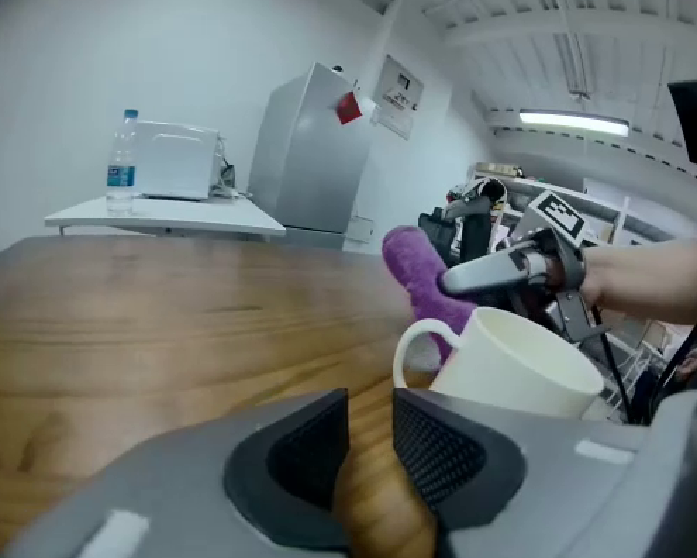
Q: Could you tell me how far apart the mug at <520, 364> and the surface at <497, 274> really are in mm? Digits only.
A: 100
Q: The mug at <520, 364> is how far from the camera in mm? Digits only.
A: 81
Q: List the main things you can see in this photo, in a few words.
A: Mug, purple plush object, bottle, fridge, tables, grippers
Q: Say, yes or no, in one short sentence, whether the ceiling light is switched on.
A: Yes, the ceiling light is on.
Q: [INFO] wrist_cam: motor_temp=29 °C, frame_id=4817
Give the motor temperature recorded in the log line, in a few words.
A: 29 °C
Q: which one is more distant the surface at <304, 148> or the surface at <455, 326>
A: surface at <304, 148>
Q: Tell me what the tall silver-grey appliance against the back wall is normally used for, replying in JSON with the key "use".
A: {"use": "keeping food and drinks cold"}
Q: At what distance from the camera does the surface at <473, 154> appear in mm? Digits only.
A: 2515
